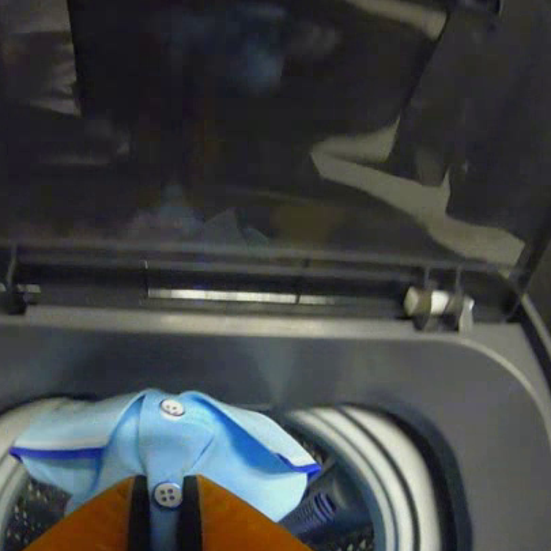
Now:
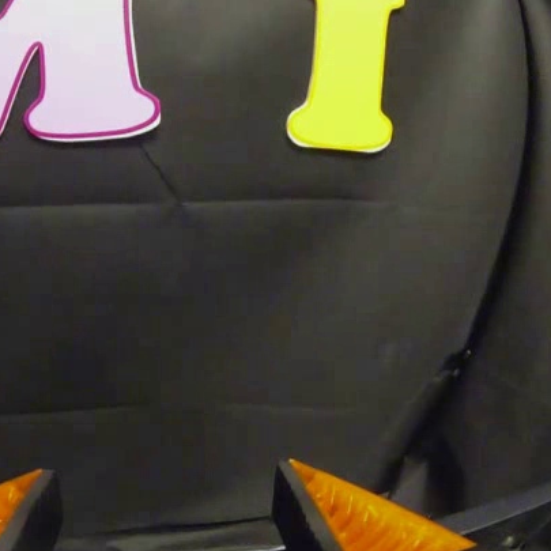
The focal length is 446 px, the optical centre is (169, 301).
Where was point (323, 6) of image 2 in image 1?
out of view
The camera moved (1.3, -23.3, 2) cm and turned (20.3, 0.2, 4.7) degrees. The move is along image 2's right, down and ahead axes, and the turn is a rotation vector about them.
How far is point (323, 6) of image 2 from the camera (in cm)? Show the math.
Match in image 1: out of view, so can't triangulate
Depth: about 40.8 cm
